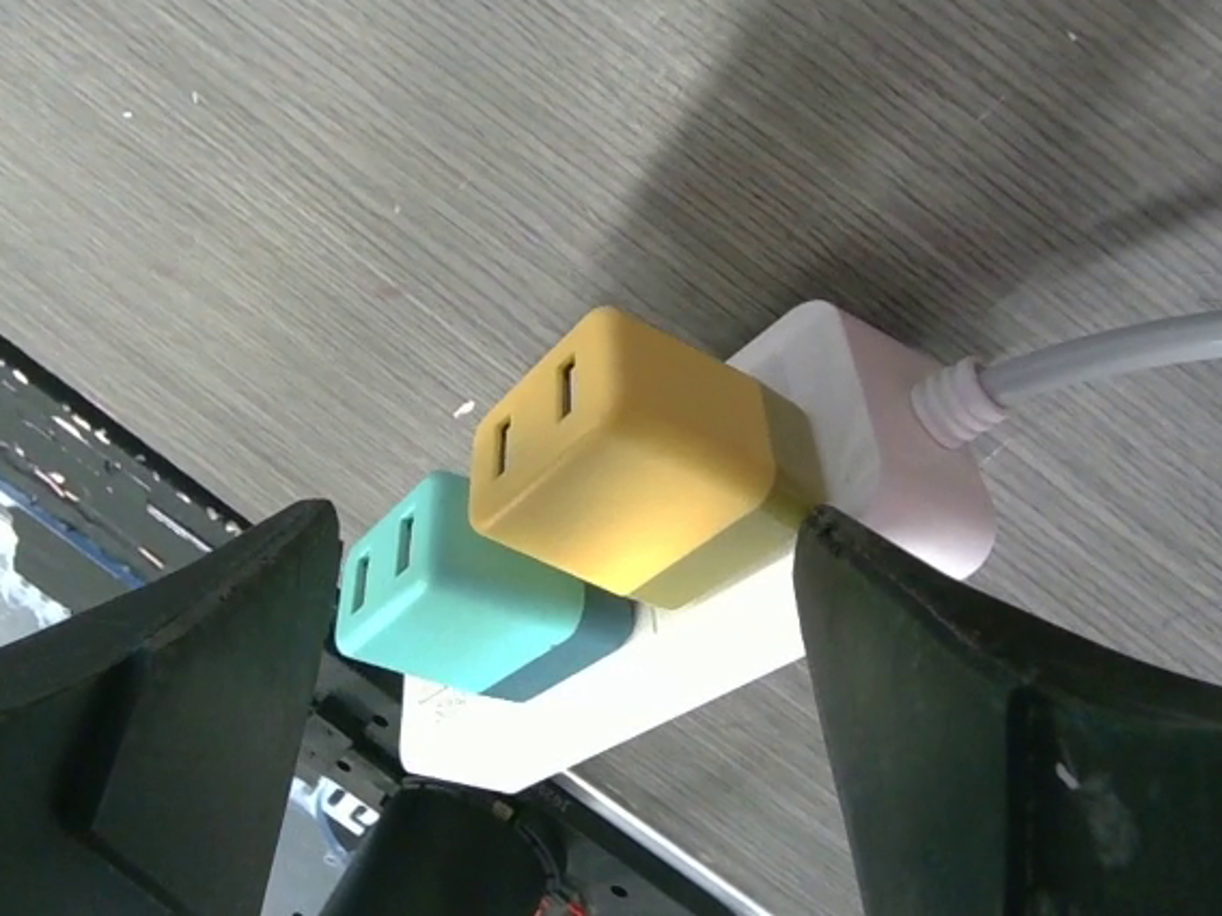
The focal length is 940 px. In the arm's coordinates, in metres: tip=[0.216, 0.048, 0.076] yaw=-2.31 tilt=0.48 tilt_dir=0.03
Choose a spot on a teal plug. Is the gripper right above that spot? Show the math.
Teal plug: at (453, 583)
Going straight down, the gripper lands at: (560, 523)
Gap right in the image ≈ -0.020 m
Gap up in the image ≈ -0.017 m
Image right, in the arm's axes = (cos(yaw), sin(yaw)) = (cos(-2.31), sin(-2.31)) = (-0.674, -0.739)
Image up, in the arm's axes = (-sin(yaw), cos(yaw)) = (0.739, -0.674)
Move = gap right × image right + gap up × image up = -0.020 × (-0.674, -0.739) + (-0.017) × (0.739, -0.674) = (0.001, 0.026) m
Target = tip + move = (0.216, 0.048) + (0.001, 0.026) = (0.217, 0.074) m
Length of the move = √(0.001² + 0.026²) = 0.026 m
Lined up (within 0.02 m)? 0.026 ≥ 0.02, so no
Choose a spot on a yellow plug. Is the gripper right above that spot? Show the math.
Yellow plug: at (626, 442)
Going straight down, the gripper lands at: (560, 523)
Gap right in the image ≈ 0.012 m
Gap up in the image ≈ 0.020 m
Image right, in the arm's axes = (cos(yaw), sin(yaw)) = (cos(-2.31), sin(-2.31)) = (-0.674, -0.739)
Image up, in the arm's axes = (-sin(yaw), cos(yaw)) = (0.739, -0.674)
Move = gap right × image right + gap up × image up = 0.012 × (-0.674, -0.739) + 0.020 × (0.739, -0.674) = (0.007, -0.022) m
Target = tip + move = (0.216, 0.048) + (0.007, -0.022) = (0.223, 0.026) m
Length of the move = √(0.007² + (-0.022)²) = 0.023 m
Lined up (within 0.02 m)? 0.023 ≥ 0.02, so no
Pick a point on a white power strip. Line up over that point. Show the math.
White power strip: at (690, 658)
Going straight down, the gripper lands at: (560, 523)
Gap right in the image ≈ 0.020 m
Gap up in the image ≈ -0.033 m
Image right, in the arm's axes = (cos(yaw), sin(yaw)) = (cos(-2.31), sin(-2.31)) = (-0.674, -0.739)
Image up, in the arm's axes = (-sin(yaw), cos(yaw)) = (0.739, -0.674)
Move = gap right × image right + gap up × image up = 0.020 × (-0.674, -0.739) + (-0.033) × (0.739, -0.674) = (-0.038, 0.007) m
Target = tip + move = (0.216, 0.048) + (-0.038, 0.007) = (0.178, 0.055) m
Length of the move = √((-0.038)² + 0.007²) = 0.039 m
Lined up before the move (within 0.02 m)? 0.039 ≥ 0.02, so no
